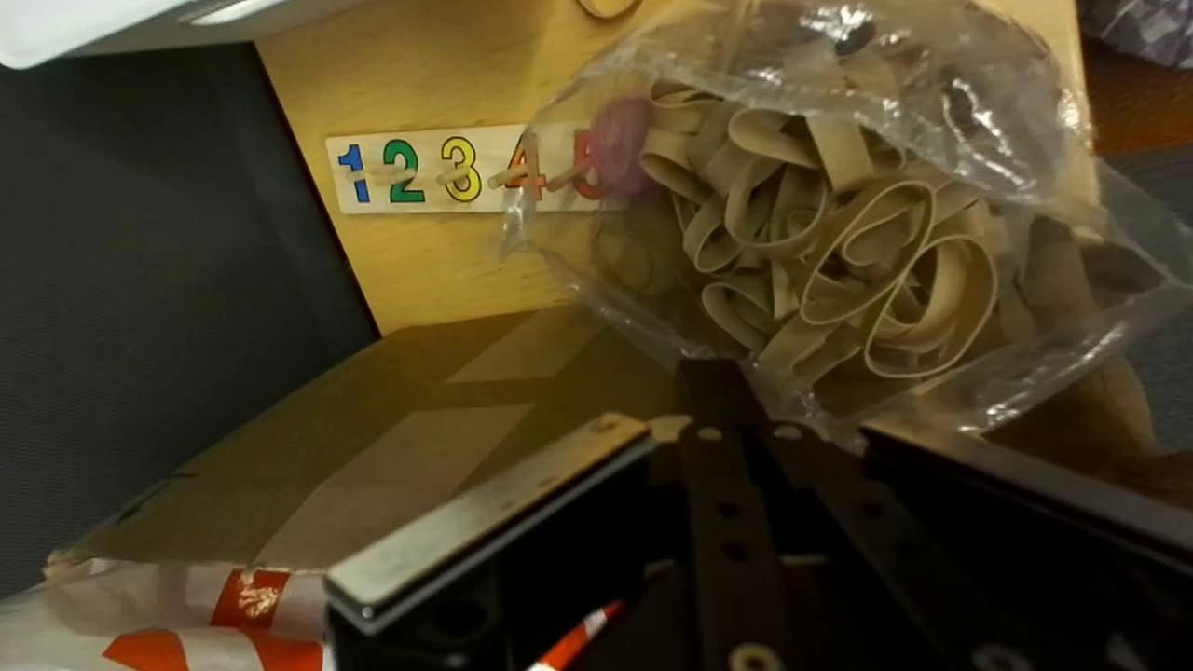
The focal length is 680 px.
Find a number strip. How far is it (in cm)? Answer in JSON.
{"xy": [431, 158], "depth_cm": 45.5}
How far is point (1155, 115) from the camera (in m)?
0.353
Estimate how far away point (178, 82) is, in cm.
44.8
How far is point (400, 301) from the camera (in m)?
0.517
